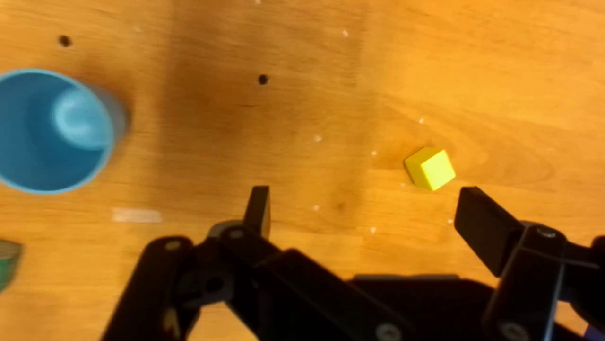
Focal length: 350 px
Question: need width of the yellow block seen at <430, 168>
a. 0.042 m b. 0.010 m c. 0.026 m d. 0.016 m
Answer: a

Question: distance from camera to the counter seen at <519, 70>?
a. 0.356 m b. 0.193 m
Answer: a

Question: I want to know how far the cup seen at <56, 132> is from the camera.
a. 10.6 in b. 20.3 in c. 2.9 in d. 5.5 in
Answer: a

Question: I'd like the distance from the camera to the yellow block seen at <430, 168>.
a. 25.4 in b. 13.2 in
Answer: b

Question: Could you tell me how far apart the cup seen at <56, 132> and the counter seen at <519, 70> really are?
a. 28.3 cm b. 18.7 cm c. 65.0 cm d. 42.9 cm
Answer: d

